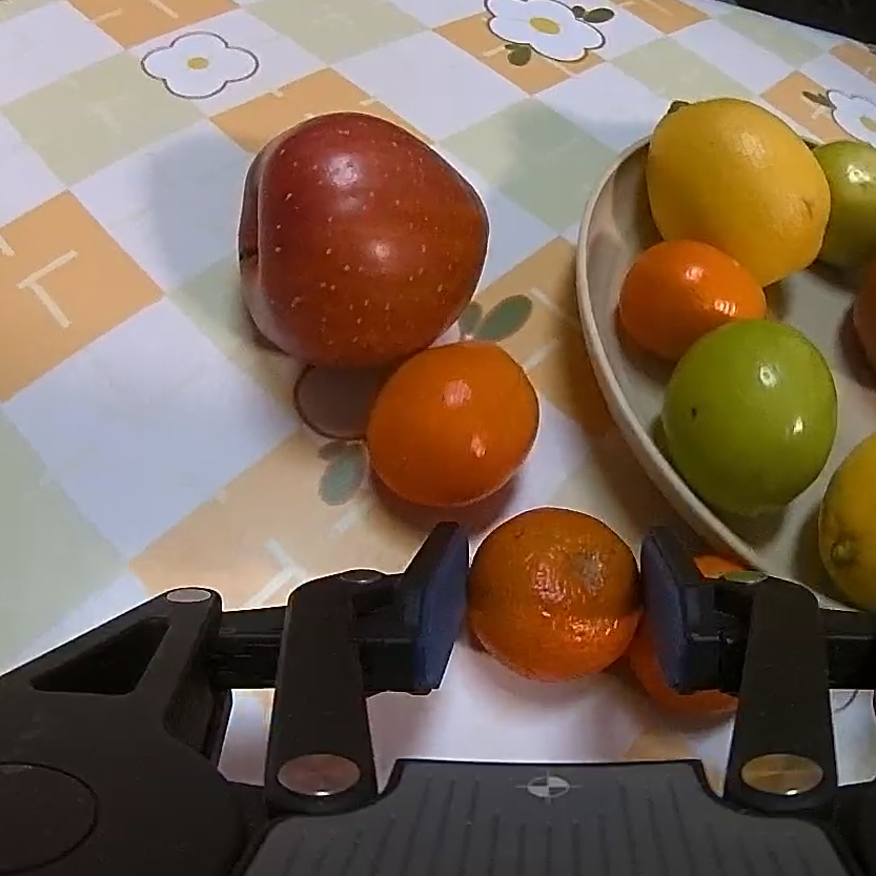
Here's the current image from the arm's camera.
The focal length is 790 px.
Which way in the image, up or down, should the robot move the mandarin to put it at the red apple?
A: down
B: up
B: up
Does the mandarin have a width above 3 centimetres?
A: Yes
B: No
A: Yes
